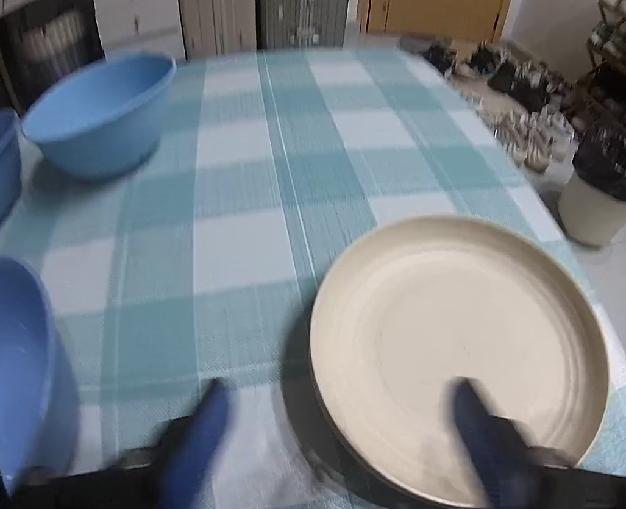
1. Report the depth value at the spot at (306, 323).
Estimated at 24.4 centimeters.
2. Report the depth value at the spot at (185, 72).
Estimated at 48.3 centimeters.
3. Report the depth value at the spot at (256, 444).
Estimated at 19.4 centimeters.
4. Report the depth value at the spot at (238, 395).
Estimated at 21.2 centimeters.
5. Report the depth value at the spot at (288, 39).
Estimated at 132.0 centimeters.
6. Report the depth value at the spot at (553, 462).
Estimated at 6.3 centimeters.
